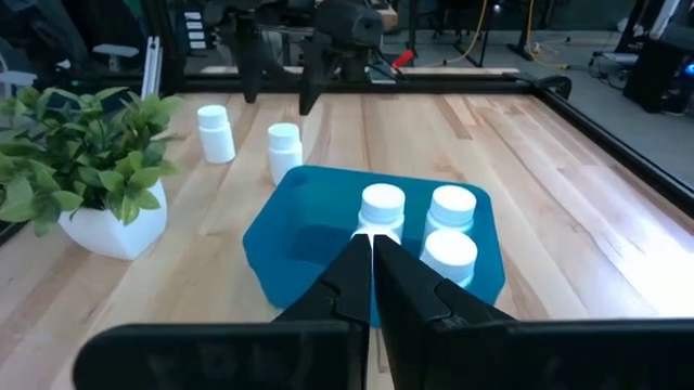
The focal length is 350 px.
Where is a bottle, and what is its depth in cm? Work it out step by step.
Location: (283, 131)
Edge pixels: (269, 154), (301, 152)
Size in pixels = √((301 − 269)² + (154 − 152)²) = 32 px
Actual size ≈ 3.7 cm
Distance from the camera = focal length × actual size ÷ size in pixels = 350 × 3.7 ÷ 32 = 40.5 cm
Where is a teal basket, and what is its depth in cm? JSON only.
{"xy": [301, 228], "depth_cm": 35.9}
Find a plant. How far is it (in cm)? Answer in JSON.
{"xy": [82, 160], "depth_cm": 27.0}
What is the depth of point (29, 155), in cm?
25.1
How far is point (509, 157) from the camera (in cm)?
49.8
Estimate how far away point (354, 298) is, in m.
0.066
